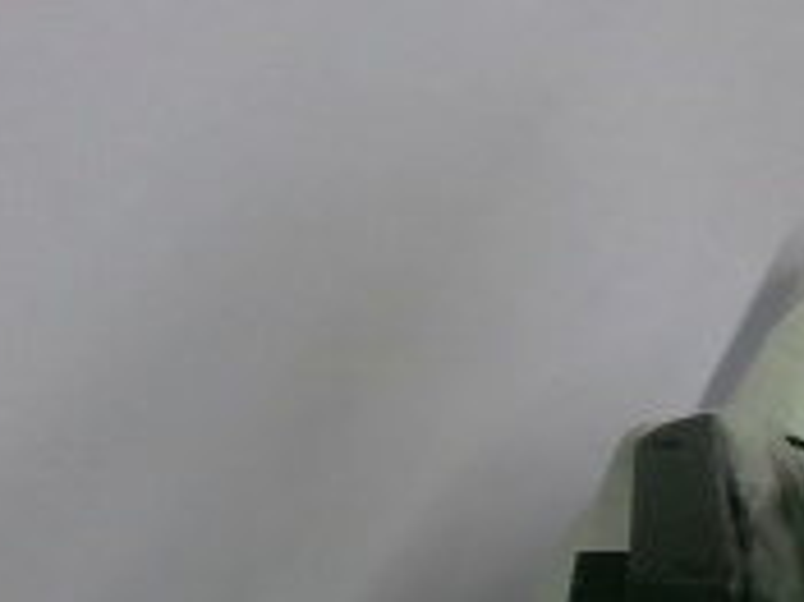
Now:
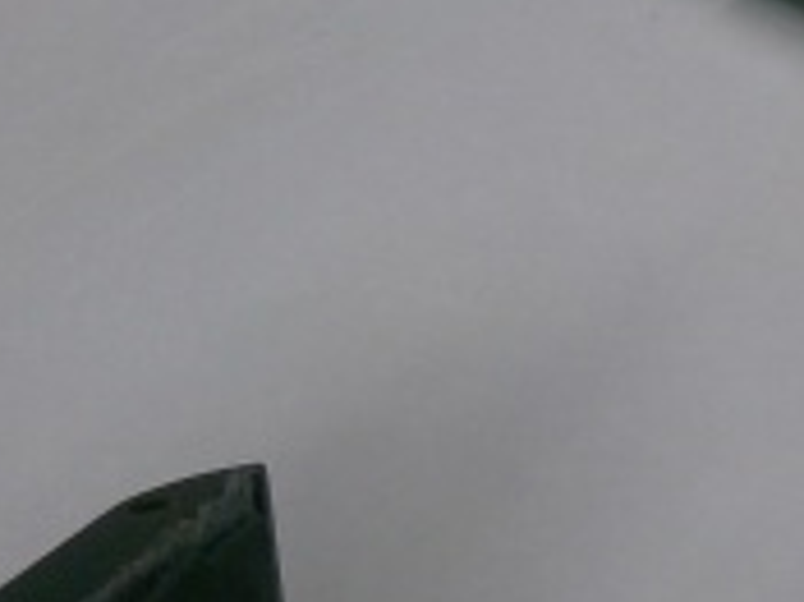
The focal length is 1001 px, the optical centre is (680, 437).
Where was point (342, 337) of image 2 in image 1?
out of view
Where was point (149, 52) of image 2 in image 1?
out of view
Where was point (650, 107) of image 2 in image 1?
out of view
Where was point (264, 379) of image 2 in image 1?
out of view
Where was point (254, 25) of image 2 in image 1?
out of view
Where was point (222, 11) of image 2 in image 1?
out of view
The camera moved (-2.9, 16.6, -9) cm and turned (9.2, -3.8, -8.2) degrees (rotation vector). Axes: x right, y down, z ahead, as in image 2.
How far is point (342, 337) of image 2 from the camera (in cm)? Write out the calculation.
Match in image 1: out of view, so can't triangulate
Depth ≈ 16.5 cm
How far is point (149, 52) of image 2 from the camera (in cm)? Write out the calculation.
Match in image 1: out of view, so can't triangulate
Depth ≈ 19.2 cm
